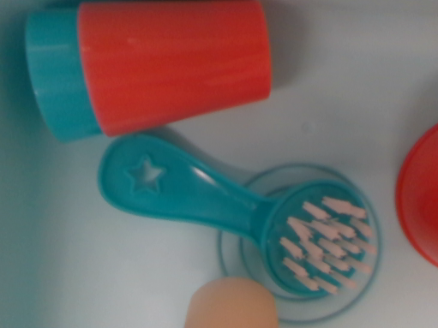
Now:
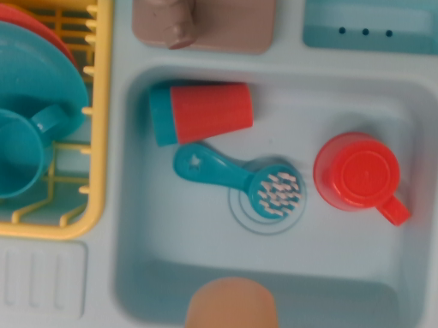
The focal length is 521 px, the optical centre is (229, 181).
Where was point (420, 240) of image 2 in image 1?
out of view
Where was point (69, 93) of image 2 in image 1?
out of view
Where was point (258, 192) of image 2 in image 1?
[281, 240]
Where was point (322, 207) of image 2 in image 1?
[413, 268]
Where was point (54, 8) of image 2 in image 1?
out of view
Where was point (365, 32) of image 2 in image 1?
out of view
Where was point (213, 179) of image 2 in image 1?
[185, 210]
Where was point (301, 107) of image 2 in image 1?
[371, 59]
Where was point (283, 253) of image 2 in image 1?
out of view
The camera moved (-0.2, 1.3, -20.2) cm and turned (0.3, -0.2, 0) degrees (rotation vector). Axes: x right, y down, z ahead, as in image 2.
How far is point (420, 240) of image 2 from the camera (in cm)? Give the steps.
In image 1: out of view, so can't triangulate
Depth ≈ 35.4 cm
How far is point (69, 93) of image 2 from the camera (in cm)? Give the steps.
In image 1: out of view, so can't triangulate
Depth ≈ 35.2 cm
